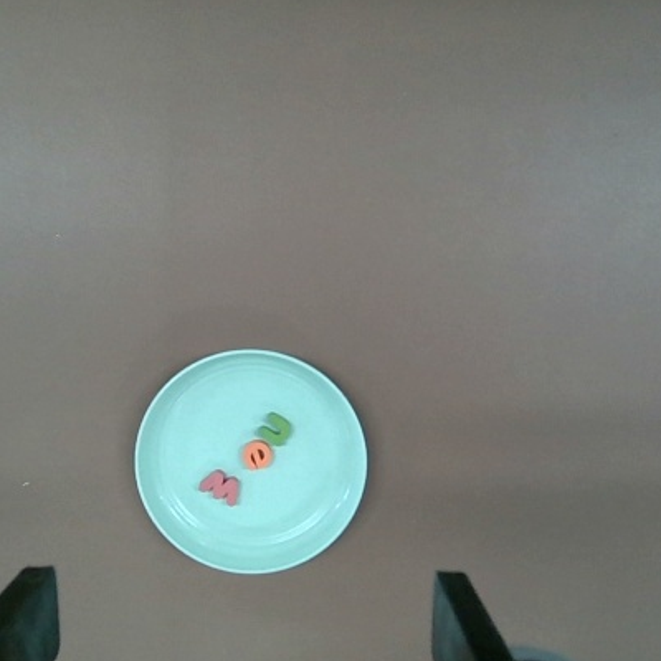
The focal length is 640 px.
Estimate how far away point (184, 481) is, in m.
0.568
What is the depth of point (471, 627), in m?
0.121
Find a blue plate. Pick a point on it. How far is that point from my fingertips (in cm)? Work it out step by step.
Where the fingertips would meet: at (251, 585), depth ≈ 16.4 cm
Blue plate: at (298, 503), depth ≈ 57.2 cm
Forward = object depth − fingertip depth = 57.2 − 16.4 = 40.8 cm
Right of the fingertips ≈ 1.5 cm
Down from the fingertips ≈ 7.5 cm
Total distance = √(forward² + right² + down²) = √(40.8² + 1.5² + 7.5²) = 41.5 cm
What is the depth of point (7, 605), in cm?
12.9
